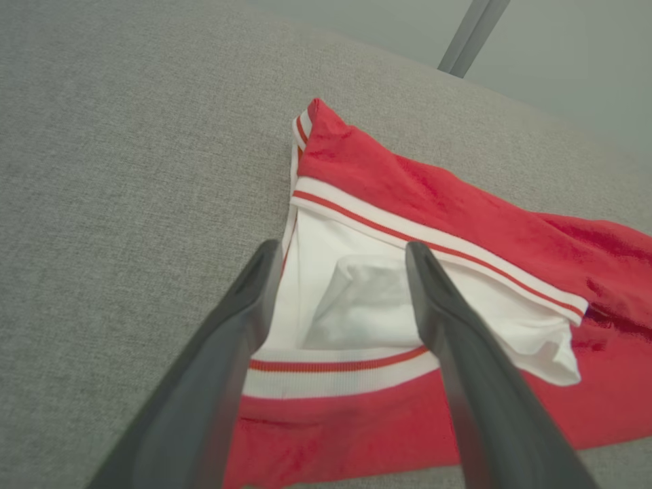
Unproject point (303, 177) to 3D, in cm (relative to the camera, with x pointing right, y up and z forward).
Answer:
(-1.2, 3.5, 17.3)

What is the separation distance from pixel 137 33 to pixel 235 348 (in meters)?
0.286

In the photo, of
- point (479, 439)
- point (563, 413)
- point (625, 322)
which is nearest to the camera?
point (479, 439)

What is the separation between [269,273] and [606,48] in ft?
3.018

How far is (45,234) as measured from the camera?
5.72 inches

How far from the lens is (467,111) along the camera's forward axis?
32.5 cm

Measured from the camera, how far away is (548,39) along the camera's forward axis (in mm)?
639

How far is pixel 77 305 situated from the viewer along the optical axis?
136 millimetres

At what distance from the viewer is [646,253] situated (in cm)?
22.7

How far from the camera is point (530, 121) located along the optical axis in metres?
0.363

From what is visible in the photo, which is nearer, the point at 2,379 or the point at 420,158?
the point at 2,379

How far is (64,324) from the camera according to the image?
0.131 m

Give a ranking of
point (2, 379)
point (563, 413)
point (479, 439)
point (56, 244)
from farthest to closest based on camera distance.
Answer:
point (563, 413), point (56, 244), point (2, 379), point (479, 439)

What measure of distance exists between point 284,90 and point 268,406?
8.65 inches

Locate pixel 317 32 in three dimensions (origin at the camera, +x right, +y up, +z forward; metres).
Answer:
(-0.009, 0.229, 0.345)

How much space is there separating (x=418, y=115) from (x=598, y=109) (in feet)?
2.497

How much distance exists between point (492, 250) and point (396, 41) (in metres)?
0.641

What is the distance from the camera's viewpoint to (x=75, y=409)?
0.394ft

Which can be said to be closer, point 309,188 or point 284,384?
point 284,384

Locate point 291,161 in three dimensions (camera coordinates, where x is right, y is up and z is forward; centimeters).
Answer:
(-2.1, 5.0, 19.8)

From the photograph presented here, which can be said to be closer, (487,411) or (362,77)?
(487,411)

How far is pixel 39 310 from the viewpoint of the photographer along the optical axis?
131 mm

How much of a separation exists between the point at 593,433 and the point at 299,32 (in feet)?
1.304
